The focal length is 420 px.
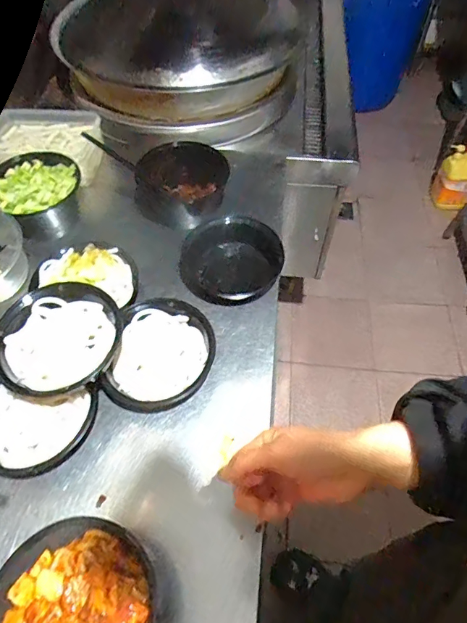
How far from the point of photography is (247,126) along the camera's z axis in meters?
1.04

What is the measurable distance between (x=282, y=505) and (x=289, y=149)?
0.91 metres

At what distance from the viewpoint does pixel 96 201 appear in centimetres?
88.9

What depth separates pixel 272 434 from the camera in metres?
0.40

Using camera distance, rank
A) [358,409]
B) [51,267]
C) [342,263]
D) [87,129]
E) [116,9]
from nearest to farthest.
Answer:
[51,267] → [87,129] → [116,9] → [358,409] → [342,263]

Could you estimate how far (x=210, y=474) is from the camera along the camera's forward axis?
1.901 ft

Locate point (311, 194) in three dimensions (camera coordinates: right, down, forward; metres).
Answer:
(0.200, -0.298, 1.073)

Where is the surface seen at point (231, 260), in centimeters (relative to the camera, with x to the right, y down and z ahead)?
(-0.4, -9.3, 77.3)

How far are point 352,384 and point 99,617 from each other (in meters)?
1.28

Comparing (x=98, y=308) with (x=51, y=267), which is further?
(x=51, y=267)

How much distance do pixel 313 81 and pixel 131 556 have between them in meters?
1.32

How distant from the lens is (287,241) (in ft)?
4.01

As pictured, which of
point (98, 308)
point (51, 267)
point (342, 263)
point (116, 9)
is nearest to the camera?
point (98, 308)

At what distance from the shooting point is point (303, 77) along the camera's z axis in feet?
3.96

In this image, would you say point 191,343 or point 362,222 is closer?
point 191,343

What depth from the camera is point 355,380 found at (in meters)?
1.58

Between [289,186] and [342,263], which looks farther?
[342,263]

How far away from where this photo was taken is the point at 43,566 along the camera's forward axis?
0.46m

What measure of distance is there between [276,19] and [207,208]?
644 mm

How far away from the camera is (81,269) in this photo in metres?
0.69

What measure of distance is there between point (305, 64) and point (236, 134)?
410 mm

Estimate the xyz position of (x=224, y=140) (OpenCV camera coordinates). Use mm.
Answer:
(-22, -432, 1052)

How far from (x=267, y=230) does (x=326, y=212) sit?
0.42 meters
